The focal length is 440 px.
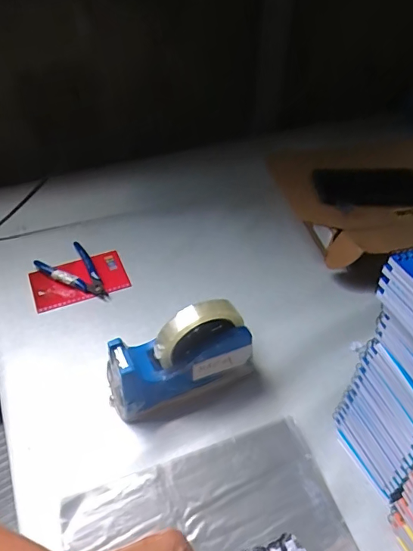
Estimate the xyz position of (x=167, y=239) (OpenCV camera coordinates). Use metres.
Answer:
(-0.060, -0.055, 0.673)

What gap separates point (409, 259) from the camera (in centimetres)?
34.1

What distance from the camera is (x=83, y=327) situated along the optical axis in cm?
58.1

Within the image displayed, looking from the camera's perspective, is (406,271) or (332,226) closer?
(406,271)

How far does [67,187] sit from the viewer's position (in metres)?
0.726

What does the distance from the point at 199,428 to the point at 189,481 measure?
0.184 feet

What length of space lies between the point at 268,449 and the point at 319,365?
130 millimetres

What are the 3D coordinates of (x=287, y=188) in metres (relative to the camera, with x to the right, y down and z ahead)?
(0.136, -0.146, 0.731)

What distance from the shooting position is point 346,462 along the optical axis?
1.518 ft

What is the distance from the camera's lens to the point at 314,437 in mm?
477

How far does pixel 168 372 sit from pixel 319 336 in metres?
0.218

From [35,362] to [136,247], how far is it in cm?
22.3

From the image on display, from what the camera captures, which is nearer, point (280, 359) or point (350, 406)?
point (350, 406)

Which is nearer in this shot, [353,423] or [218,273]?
[353,423]

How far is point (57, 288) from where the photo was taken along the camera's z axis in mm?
611

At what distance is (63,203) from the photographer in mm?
700

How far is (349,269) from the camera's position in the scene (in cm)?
64.2

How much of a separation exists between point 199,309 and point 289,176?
38.4 centimetres

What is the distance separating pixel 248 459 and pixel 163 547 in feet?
0.540

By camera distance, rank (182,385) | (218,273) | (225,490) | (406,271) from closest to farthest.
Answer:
(406,271) → (225,490) → (182,385) → (218,273)

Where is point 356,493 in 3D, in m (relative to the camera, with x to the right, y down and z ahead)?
(0.151, 0.220, 0.442)

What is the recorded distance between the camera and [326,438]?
1.569 ft

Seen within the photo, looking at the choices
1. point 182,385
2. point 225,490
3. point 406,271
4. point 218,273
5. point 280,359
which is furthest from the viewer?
point 218,273
